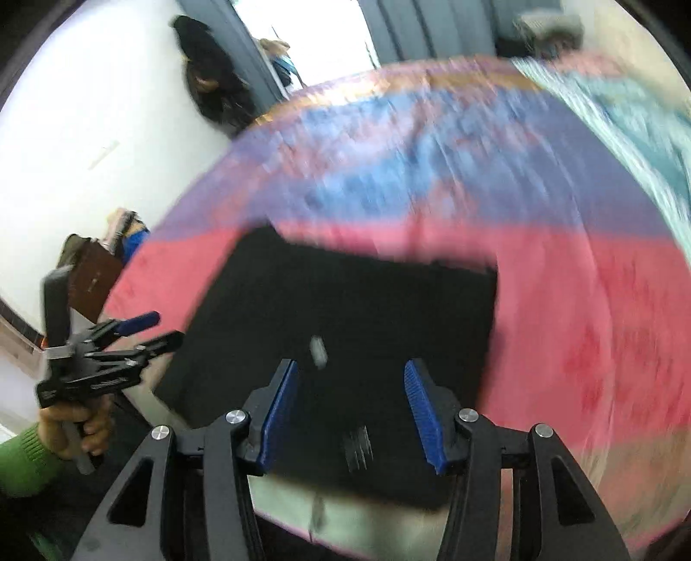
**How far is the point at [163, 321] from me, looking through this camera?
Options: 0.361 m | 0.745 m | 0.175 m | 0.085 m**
0.361 m

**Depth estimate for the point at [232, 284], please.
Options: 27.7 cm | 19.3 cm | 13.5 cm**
27.7 cm

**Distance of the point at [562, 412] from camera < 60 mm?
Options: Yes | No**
No

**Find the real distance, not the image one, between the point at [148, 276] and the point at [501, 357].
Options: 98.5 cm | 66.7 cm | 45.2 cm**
66.7 cm

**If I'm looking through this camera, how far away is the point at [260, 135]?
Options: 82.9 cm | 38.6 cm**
82.9 cm

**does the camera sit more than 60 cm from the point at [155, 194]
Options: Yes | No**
Yes

